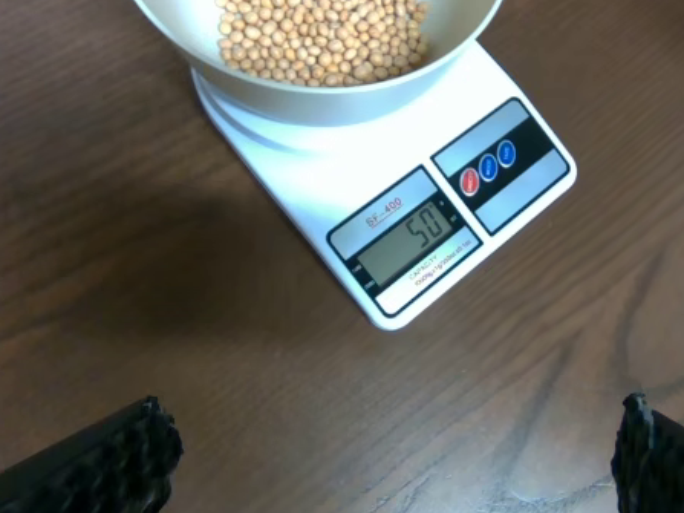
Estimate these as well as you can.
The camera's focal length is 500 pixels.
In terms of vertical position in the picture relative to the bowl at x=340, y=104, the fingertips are further down.
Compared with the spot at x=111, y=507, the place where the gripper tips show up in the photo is higher.
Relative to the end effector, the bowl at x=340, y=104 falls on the left.
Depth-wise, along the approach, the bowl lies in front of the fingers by 14 centimetres.
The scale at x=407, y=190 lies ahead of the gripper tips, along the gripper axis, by 19 centimetres.
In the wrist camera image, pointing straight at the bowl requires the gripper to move up.
